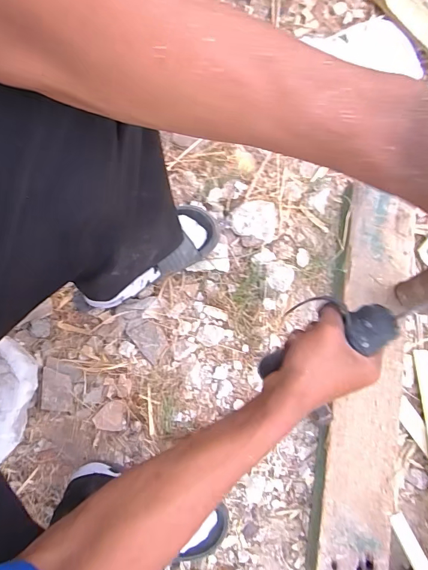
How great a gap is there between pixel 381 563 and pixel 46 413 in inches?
23.46

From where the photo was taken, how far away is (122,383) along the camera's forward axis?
635 mm

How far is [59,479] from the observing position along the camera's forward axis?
62.6cm

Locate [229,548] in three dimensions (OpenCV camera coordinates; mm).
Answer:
(25, 434, 601)

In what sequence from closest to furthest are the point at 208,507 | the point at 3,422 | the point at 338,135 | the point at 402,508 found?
1. the point at 338,135
2. the point at 208,507
3. the point at 3,422
4. the point at 402,508

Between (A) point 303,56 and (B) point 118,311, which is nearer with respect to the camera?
(A) point 303,56

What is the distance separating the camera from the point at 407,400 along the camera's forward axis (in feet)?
2.144

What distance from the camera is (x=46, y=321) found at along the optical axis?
67.8cm

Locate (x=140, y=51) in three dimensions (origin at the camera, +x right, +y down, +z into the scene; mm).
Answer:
(-34, -106, 167)

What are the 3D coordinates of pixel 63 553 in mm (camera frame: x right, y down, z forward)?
(-107, 192, 253)

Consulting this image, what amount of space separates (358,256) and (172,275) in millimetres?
328

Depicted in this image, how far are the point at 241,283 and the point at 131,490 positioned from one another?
0.430 m

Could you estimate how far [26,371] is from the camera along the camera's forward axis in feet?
1.936

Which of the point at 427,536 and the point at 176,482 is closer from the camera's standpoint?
the point at 176,482

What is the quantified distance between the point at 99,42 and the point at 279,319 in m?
0.546

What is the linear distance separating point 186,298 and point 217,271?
7.7 centimetres

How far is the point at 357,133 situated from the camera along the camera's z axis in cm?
17.3

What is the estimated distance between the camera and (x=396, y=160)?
0.576 feet

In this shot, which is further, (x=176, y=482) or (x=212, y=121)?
(x=176, y=482)

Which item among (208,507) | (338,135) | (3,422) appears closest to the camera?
(338,135)

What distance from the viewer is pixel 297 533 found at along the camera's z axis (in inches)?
24.37

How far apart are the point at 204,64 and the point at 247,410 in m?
0.258

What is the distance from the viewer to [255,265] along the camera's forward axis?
2.176 feet
